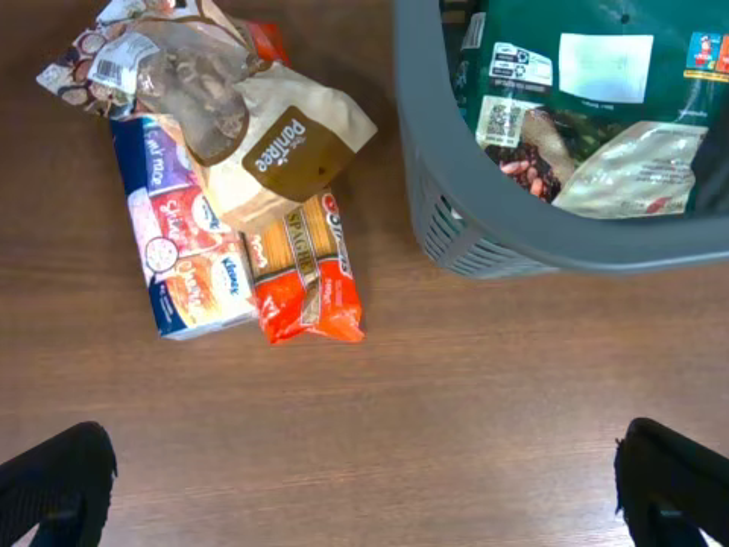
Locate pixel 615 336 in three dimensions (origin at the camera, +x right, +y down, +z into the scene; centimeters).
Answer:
(22.6, 5.7, 43.3)

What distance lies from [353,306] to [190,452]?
17.6 cm

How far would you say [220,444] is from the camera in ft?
1.325

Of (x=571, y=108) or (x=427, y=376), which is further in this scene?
(x=427, y=376)

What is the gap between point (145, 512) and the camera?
39.2 centimetres

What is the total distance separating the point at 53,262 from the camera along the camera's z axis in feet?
1.403

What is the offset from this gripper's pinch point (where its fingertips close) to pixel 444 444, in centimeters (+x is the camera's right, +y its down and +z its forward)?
(6.5, 10.9, 31.5)

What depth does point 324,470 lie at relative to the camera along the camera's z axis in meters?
0.403

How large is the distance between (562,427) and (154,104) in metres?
0.423

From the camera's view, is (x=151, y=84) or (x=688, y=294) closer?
(x=151, y=84)

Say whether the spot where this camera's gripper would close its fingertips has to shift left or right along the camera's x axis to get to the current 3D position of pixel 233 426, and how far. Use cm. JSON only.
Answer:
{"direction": "left", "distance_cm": 11.0}

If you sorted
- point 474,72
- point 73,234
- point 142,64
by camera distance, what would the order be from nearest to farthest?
point 474,72, point 142,64, point 73,234

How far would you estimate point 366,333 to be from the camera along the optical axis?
42.6 centimetres

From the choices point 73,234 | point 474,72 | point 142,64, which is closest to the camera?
point 474,72

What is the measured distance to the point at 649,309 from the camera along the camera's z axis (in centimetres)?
43.9

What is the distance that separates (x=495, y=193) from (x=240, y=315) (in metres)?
0.258

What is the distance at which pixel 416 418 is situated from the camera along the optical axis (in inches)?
16.28

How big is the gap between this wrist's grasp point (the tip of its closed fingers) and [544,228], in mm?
105

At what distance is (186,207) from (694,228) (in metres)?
0.332

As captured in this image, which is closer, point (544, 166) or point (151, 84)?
point (544, 166)

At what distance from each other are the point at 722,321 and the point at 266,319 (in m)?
0.409

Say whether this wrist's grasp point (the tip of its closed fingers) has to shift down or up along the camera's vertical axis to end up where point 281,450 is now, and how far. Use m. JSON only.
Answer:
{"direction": "down", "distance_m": 0.111}

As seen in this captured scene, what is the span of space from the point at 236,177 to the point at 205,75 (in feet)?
0.293

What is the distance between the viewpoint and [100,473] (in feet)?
0.299

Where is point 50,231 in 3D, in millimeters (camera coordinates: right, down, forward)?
(-270, -36, 433)

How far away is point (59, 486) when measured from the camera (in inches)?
3.10

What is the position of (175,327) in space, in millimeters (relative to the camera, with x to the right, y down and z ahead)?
(-140, 40, 372)
